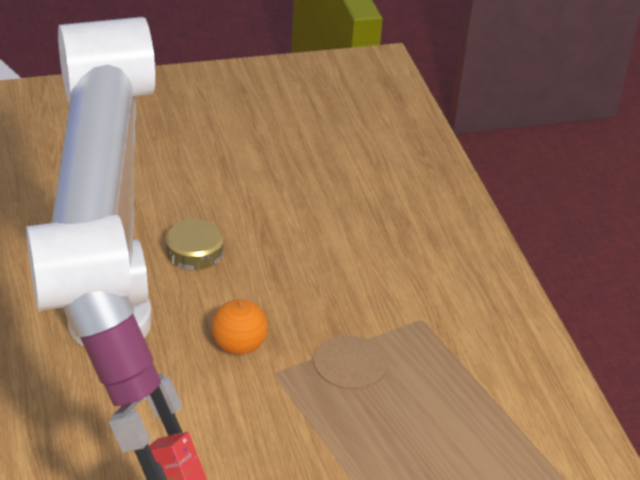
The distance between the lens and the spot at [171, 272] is 2.04 m.
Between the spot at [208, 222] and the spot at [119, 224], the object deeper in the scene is the spot at [208, 222].
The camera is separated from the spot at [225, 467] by 1.76 m.
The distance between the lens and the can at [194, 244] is 2.03 m.
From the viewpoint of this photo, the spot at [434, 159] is 2.29 m away.
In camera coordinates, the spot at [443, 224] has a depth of 2.16 m.
